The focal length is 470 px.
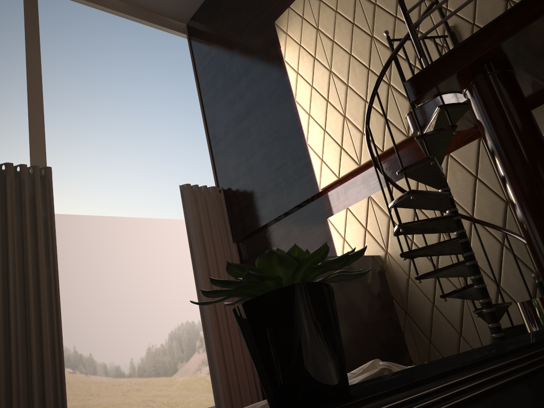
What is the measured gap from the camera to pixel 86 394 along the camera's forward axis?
17.1ft

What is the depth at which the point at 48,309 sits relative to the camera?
15.3ft

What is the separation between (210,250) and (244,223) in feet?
1.90

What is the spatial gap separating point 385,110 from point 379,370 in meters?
3.88

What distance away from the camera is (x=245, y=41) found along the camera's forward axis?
6.51 meters

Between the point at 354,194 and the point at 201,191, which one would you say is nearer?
the point at 354,194

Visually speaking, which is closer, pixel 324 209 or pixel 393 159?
pixel 393 159

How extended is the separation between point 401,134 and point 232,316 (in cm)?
312

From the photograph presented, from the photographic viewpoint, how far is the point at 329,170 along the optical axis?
5140 mm

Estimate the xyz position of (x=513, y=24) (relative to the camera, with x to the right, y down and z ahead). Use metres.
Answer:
(1.39, -1.03, 2.71)

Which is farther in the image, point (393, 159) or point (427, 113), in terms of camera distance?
point (393, 159)

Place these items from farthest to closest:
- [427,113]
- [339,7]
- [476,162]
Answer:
[339,7] > [476,162] > [427,113]

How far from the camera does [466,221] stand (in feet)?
12.9

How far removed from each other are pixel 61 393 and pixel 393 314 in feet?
10.5

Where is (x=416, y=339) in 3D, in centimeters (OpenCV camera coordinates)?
(129, 121, 421)

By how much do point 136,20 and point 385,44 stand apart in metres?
4.53

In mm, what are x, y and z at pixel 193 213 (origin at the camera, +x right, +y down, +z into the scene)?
(-1034, 130, 6214)

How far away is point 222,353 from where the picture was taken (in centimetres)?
571

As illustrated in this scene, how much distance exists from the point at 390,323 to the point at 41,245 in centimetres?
355

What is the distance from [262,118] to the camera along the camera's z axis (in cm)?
613

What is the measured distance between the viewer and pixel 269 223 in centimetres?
598

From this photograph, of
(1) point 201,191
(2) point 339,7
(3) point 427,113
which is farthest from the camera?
(1) point 201,191

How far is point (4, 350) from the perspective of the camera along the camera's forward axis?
4322 millimetres
